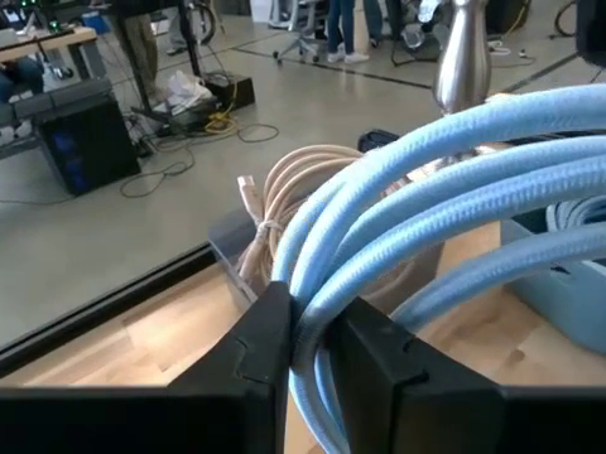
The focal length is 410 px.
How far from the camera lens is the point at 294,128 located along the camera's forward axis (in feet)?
9.282

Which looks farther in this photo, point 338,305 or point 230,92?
point 230,92

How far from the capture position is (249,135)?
284.6 centimetres

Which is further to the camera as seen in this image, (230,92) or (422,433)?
(230,92)

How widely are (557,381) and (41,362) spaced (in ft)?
1.430

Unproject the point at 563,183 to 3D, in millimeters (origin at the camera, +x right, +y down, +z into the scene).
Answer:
(49, -8, 81)

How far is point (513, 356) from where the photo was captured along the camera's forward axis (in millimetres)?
333

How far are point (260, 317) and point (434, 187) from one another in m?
0.045

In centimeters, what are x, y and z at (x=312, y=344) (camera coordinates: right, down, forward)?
(0.2, 2.7, 9.3)

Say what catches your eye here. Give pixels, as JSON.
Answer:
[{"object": "blue cable", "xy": [467, 184]}]

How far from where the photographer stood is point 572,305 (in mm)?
322

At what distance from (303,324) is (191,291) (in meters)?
0.361

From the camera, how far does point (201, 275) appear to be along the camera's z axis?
452 millimetres

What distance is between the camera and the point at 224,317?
1.298ft

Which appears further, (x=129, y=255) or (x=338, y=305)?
(x=129, y=255)

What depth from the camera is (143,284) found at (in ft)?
1.393

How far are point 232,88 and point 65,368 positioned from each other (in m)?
3.183

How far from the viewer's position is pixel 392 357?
0.068 m
